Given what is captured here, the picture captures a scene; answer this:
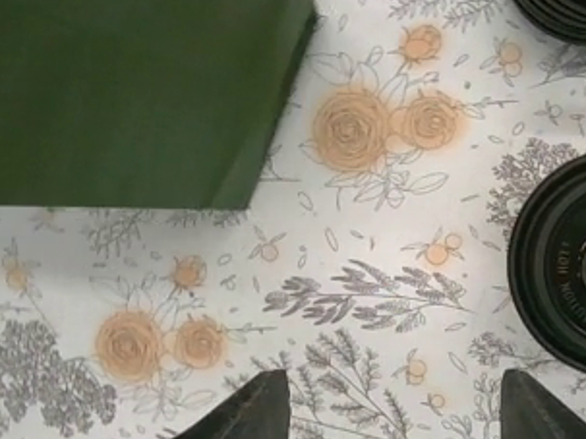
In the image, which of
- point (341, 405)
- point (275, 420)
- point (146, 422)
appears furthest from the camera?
point (146, 422)

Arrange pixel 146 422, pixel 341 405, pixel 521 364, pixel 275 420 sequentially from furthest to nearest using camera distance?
pixel 146 422
pixel 341 405
pixel 521 364
pixel 275 420

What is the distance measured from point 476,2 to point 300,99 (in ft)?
0.335

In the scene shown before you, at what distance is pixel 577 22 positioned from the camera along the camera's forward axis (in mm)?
315

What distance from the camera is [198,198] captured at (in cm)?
35.0

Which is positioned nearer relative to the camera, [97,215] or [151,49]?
[151,49]

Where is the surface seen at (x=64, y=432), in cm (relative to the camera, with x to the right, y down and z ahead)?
(-13.0, 12.3, 44.7)

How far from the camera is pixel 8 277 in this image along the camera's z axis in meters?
0.457

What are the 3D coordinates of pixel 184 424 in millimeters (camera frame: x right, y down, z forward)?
(-59, 114, 425)

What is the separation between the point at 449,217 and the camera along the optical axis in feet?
1.261

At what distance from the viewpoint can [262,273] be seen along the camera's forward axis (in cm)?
41.3

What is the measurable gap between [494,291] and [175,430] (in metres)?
0.193

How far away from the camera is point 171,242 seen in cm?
42.8

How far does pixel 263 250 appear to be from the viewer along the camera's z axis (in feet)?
1.355

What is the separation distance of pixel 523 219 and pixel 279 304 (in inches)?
6.48

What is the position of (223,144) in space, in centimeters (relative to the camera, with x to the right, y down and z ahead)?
(-3.0, -3.3, 35.0)

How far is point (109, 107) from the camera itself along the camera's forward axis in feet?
0.836

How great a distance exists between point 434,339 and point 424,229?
0.188 feet

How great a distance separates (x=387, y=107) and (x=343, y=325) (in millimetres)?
116

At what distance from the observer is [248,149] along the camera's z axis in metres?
0.380

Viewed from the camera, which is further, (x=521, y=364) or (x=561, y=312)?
(x=521, y=364)

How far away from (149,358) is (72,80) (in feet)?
0.758

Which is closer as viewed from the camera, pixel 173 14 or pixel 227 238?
pixel 173 14
